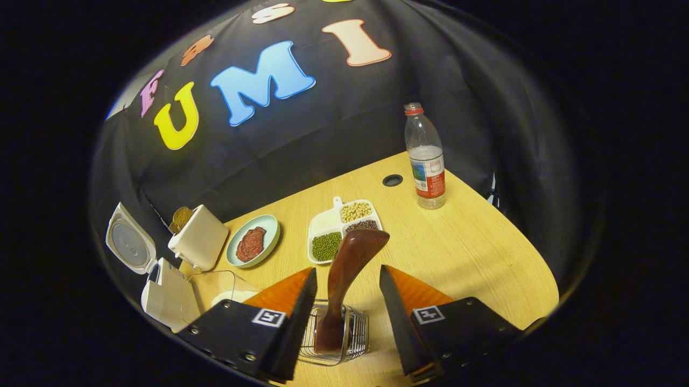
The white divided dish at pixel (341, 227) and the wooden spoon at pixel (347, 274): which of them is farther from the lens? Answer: I think the white divided dish.
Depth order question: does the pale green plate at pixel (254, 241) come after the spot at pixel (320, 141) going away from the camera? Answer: no
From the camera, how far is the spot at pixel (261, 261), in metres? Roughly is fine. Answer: About 0.37 m.
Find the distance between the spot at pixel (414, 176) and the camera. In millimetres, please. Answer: Maybe 298 mm.
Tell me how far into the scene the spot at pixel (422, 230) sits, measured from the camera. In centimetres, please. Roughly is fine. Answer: Looks like 29 cm.
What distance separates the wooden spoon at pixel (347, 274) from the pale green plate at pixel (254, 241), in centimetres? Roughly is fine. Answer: About 40 cm apart.
